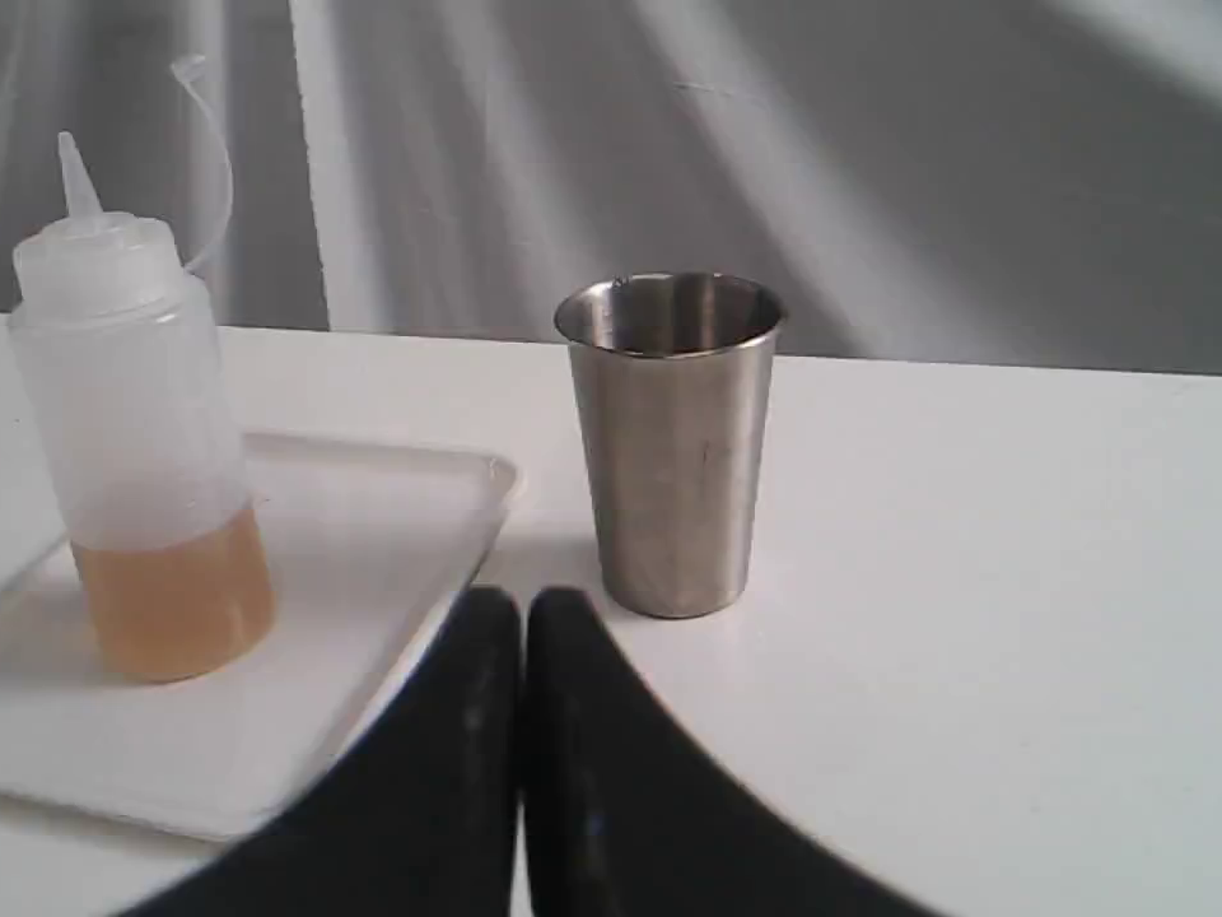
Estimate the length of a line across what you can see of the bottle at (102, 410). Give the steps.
Physical span: about 6.7 cm
Edges: (37, 427), (222, 381)
Span in pixels = sqrt((222 - 37)^2 + (427 - 381)^2) = 191 px
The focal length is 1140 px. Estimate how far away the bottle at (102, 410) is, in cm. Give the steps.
Depth = focal length * physical span / span in pixels = 1140 * 6.7 / 191 = 40.0 cm
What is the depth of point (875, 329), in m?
1.22
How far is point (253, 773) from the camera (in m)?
0.40
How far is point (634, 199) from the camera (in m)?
1.25
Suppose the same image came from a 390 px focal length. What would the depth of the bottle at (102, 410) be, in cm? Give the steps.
Depth = focal length * physical span / span in pixels = 390 * 6.7 / 191 = 13.7 cm
